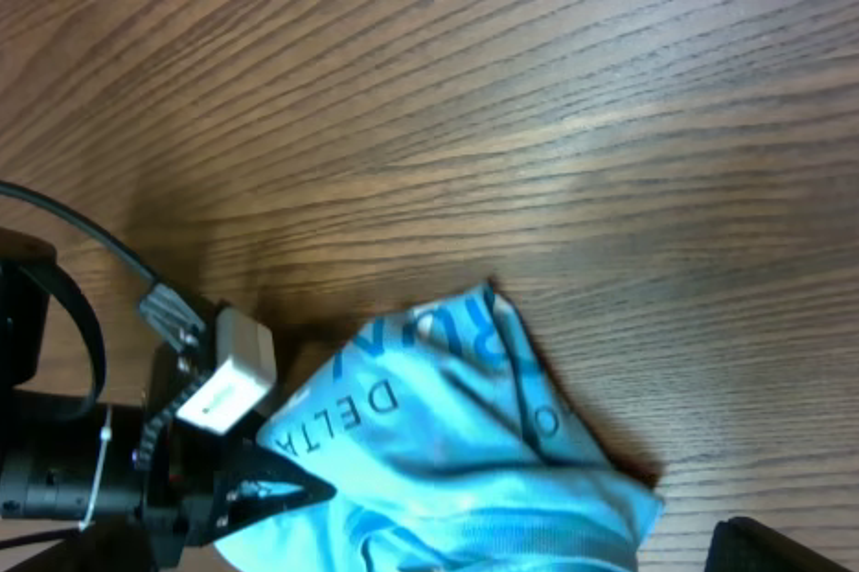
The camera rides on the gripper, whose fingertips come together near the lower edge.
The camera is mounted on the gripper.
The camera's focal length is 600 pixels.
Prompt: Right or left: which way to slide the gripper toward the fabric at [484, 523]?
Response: Relative to my fingers, the fabric at [484, 523] is on my right.

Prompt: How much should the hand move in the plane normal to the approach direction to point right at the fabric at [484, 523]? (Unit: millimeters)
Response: To line the gripper up with the fabric at [484, 523] in its own frame, it should move 25 millimeters right and 128 millimeters down.

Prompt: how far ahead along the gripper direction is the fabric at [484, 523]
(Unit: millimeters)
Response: In the pointing direction, the distance still to close between the jaws and the fabric at [484, 523] is 145 millimeters.

